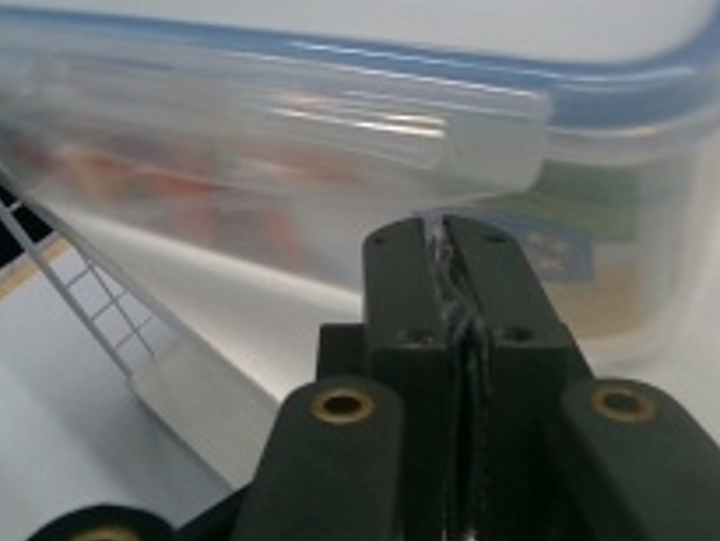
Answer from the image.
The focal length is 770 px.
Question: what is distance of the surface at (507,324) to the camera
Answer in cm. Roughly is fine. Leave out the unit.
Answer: 8

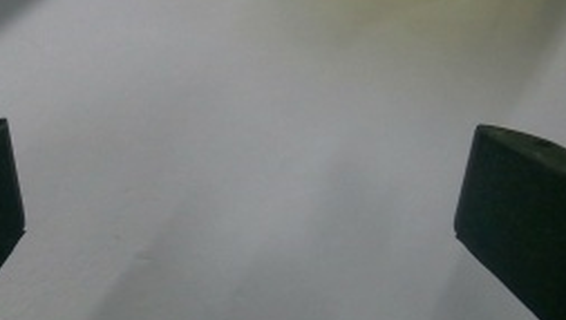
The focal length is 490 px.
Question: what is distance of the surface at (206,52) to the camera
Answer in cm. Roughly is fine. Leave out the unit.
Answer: 17

